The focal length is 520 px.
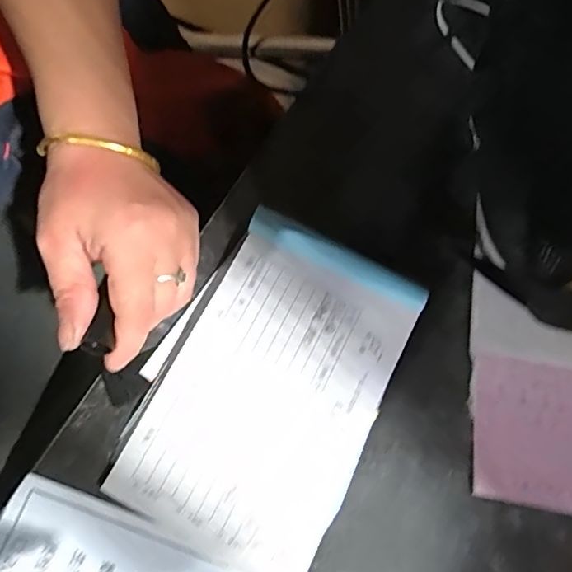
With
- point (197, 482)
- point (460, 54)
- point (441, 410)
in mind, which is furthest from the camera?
point (460, 54)

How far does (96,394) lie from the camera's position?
0.34m

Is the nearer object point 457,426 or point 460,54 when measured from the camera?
point 457,426

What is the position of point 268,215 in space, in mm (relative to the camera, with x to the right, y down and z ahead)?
(-12, -49, 358)

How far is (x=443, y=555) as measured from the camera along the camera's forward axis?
1.055 feet

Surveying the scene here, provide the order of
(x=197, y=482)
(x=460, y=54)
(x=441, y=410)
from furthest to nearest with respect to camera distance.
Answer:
1. (x=460, y=54)
2. (x=441, y=410)
3. (x=197, y=482)

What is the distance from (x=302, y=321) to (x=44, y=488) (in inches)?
7.35

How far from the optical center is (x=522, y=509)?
0.33 metres

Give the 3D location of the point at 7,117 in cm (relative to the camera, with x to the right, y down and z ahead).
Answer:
(-18.5, -11.2, 34.0)

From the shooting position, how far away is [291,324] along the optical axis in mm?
352

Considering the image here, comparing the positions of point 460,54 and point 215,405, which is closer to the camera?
point 215,405

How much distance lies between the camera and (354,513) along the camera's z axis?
328 mm

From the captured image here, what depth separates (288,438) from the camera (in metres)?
0.33

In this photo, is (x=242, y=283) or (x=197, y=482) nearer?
(x=197, y=482)

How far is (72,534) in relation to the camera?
315 millimetres

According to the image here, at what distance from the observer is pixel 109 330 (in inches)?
10.03

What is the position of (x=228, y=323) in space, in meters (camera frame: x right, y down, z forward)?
(-0.038, 0.025, 0.352)

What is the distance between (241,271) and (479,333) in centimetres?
17.0

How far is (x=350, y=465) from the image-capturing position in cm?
33.3

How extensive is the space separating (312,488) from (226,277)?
0.476 feet

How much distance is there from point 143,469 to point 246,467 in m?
0.06

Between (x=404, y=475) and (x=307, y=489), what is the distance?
6.3 centimetres

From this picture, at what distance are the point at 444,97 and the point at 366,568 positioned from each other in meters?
0.35
